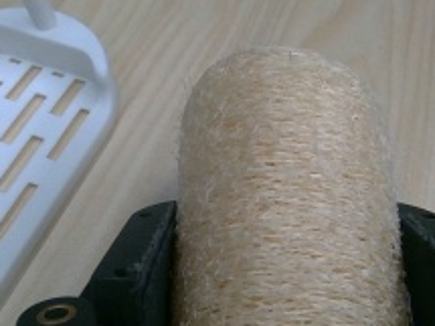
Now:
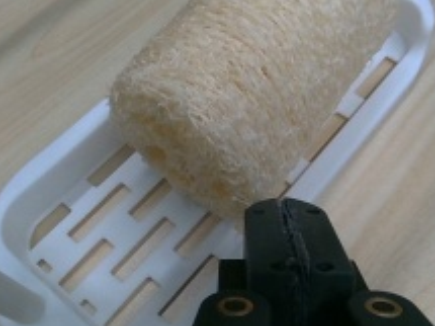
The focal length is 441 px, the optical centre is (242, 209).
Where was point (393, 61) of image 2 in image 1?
[86, 111]
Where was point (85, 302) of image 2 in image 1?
out of view
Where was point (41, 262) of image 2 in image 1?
out of view
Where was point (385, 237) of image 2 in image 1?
hidden
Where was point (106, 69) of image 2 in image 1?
out of view
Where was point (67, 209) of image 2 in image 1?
out of view
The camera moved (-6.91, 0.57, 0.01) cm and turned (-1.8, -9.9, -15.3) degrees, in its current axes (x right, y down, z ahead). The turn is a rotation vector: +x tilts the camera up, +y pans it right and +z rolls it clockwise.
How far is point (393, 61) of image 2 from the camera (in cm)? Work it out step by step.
Same point in image 1: (86, 111)
Lens distortion: small
Corrected for the turn = (86, 111) rotated by (1.8, 9.9, 15.3) degrees = (197, 74)
Parallax in x = 197 − 393 = -196 px
Pixels from centre = 197 − 242 = -45 px
Depth = (focal length × move right − pixels from centre × move ahead) / parallax = (441 × (-6.91) − (-45) × 0.01) / (-196) = (-3047.31 − (-0.45)) / (-196) = -3046.86 / (-196) = 15.5 cm
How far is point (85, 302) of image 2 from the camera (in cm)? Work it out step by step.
Same point in image 1: out of view, so can't triangulate
Estimated depth ≈ 12.1 cm
